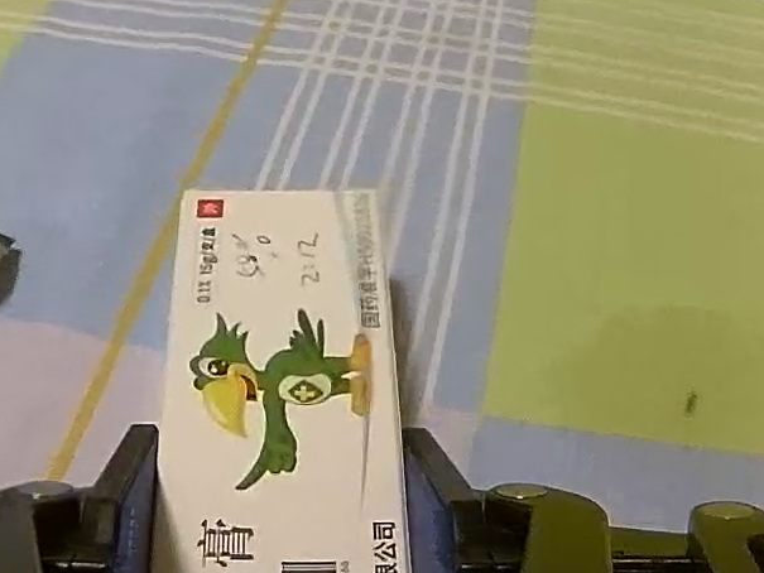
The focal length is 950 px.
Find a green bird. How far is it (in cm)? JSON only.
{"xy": [297, 374], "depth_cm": 13.7}
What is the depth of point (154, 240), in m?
0.209
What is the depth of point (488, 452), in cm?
16.9
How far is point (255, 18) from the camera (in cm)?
26.4
